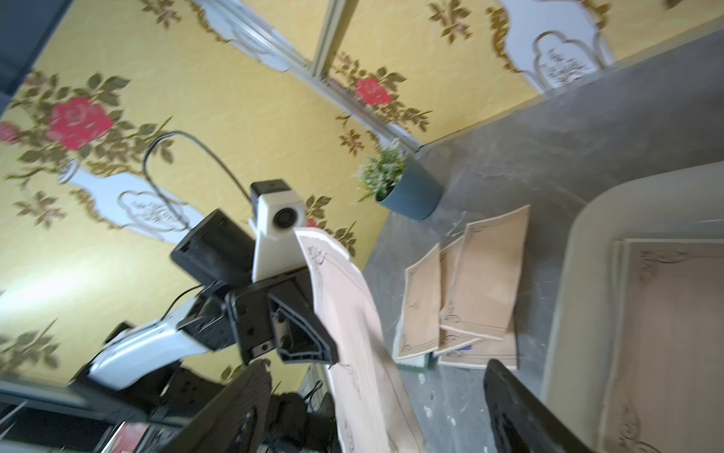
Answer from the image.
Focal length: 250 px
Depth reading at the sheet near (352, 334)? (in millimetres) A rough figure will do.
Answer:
156 mm
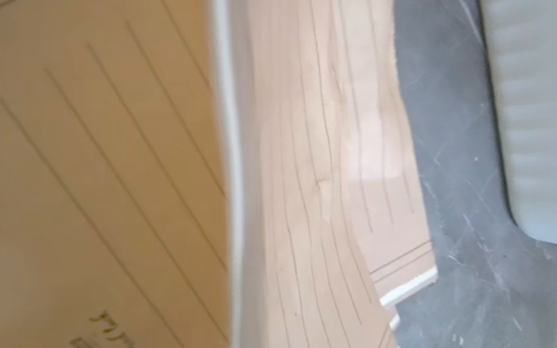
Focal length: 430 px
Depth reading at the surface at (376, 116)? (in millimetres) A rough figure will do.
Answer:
211 mm
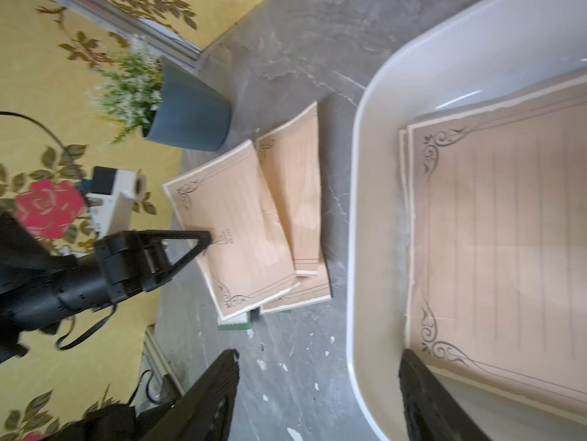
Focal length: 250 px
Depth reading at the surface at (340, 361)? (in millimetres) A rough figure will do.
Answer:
251 mm
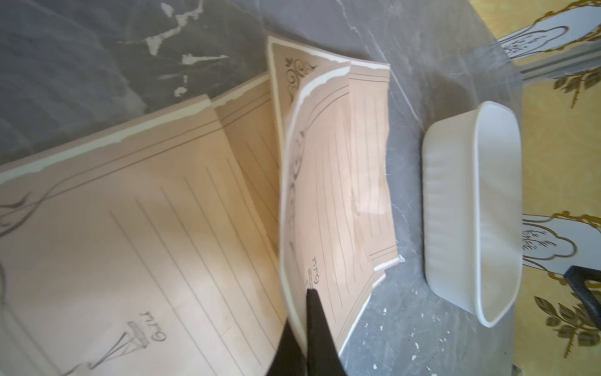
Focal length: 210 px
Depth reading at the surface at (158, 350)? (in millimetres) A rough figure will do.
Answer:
115 mm
